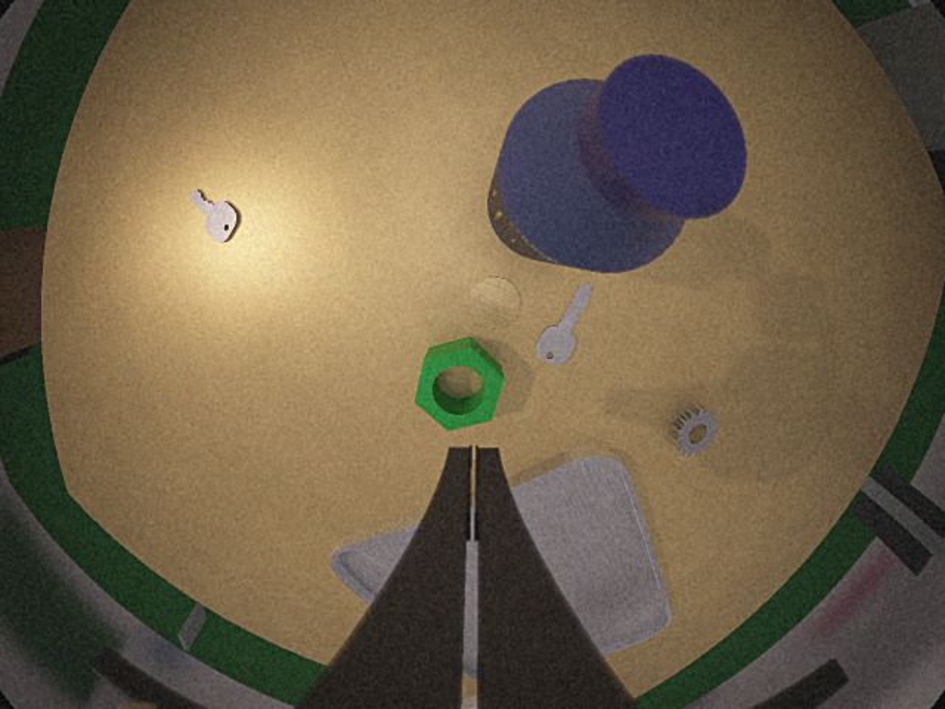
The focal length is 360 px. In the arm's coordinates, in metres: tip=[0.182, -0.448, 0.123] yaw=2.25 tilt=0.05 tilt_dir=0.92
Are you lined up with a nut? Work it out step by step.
Nut: pixel (459, 406)
Going straight down, the gripper lands at: (473, 374)
Error right in the picture: about -0.007 m
Error up in the picture: about -0.014 m
Picture right, in the arm's axes = (cos(yaw), sin(yaw)) = (cos(2.25), sin(2.25)) = (-0.628, 0.778)
Picture up, in the arm's axes = (-sin(yaw), cos(yaw)) = (-0.778, -0.628)
Move = error right * picture right + error up * picture up = -0.007 * (-0.628, 0.778) + (-0.014) * (-0.778, -0.628) = (0.015, 0.003) m
Goal = tip + move = (0.182, -0.448) + (0.015, 0.003) = (0.197, -0.445) m
Distance to move = sqrt(0.015^2 + 0.003^2) = 0.015 m
Lined up (within 0.02 m)? 0.015 < 0.02, so yes
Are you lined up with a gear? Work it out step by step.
Gear: pixel (699, 435)
Going straight down, the gripper lands at: (473, 374)
Error right in the picture: about 0.144 m
Error up in the picture: about -0.039 m
Picture right, in the arm's axes = (cos(yaw), sin(yaw)) = (cos(2.25), sin(2.25)) = (-0.628, 0.778)
Picture up, in the arm's axes = (-sin(yaw), cos(yaw)) = (-0.778, -0.628)
Move = error right * picture right + error up * picture up = 0.144 * (-0.628, 0.778) + (-0.039) * (-0.778, -0.628) = (-0.060, 0.137) m
Goal = tip + move = (0.182, -0.448) + (-0.060, 0.137) = (0.122, -0.311) m
Distance to move = sqrt((-0.060)^2 + 0.137^2) = 0.150 m
Lined up (within 0.02 m)? 0.150 >= 0.02, so no
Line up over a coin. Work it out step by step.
Coin: pixel (493, 303)
Going straight down, the gripper lands at: (473, 374)
Error right in the picture: about 0.010 m
Error up in the picture: about 0.037 m
Picture right, in the arm's axes = (cos(yaw), sin(yaw)) = (cos(2.25), sin(2.25)) = (-0.628, 0.778)
Picture up, in the arm's axes = (-sin(yaw), cos(yaw)) = (-0.778, -0.628)
Move = error right * picture right + error up * picture up = 0.010 * (-0.628, 0.778) + 0.037 * (-0.778, -0.628) = (-0.035, -0.015) m
Goal = tip + move = (0.182, -0.448) + (-0.035, -0.015) = (0.147, -0.463) m
Distance to move = sqrt((-0.035)^2 + (-0.015)^2) = 0.038 m
Lined up before moving (within 0.02 m)? 0.038 >= 0.02, so no
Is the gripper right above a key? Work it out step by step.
Key: pixel (560, 333)
Going straight down, the gripper lands at: (473, 374)
Error right in the picture: about 0.043 m
Error up in the picture: about 0.023 m
Picture right, in the arm's axes = (cos(yaw), sin(yaw)) = (cos(2.25), sin(2.25)) = (-0.628, 0.778)
Picture up, in the arm's axes = (-sin(yaw), cos(yaw)) = (-0.778, -0.628)
Move = error right * picture right + error up * picture up = 0.043 * (-0.628, 0.778) + 0.023 * (-0.778, -0.628) = (-0.045, 0.019) m
Goal = tip + move = (0.182, -0.448) + (-0.045, 0.019) = (0.137, -0.429) m
Distance to move = sqrt((-0.045)^2 + 0.019^2) = 0.049 m
Lined up (within 0.02 m)? 0.049 >= 0.02, so no
